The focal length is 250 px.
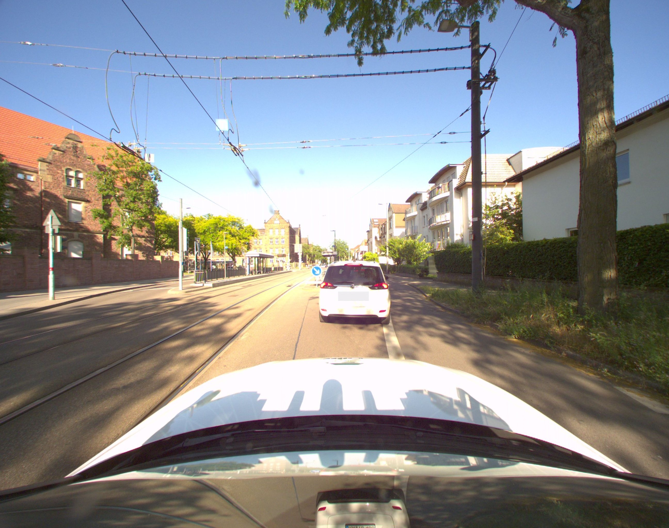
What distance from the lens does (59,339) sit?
555cm

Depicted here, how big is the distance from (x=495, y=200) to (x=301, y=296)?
57.9ft

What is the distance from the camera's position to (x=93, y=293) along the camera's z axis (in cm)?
1423

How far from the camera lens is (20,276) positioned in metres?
14.9

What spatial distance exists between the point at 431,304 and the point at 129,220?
117 ft

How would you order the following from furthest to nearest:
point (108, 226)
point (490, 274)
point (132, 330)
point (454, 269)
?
1. point (108, 226)
2. point (454, 269)
3. point (490, 274)
4. point (132, 330)

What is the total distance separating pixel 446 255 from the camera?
17.3 m

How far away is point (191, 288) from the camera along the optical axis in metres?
15.9

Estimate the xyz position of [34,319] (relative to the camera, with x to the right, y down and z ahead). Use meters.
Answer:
(-9.34, 1.73, 7.68)

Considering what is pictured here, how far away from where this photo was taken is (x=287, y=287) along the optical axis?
17.0 meters

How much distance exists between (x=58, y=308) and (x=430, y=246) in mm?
28942

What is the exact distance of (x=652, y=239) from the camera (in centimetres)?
626

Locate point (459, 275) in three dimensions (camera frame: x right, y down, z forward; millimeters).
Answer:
(7647, 797, 15969)

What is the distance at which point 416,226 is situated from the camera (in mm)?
35476

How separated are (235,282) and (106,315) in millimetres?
13890

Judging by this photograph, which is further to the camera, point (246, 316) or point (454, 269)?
point (454, 269)

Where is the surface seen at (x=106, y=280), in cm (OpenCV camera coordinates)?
(-1998, 155, 2150)

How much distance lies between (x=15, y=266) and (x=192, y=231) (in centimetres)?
4053

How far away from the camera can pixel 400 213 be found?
49695mm

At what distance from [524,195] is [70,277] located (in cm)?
3245

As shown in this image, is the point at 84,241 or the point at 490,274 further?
the point at 84,241

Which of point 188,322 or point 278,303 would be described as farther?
point 278,303

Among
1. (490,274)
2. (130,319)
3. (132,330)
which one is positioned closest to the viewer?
(132,330)
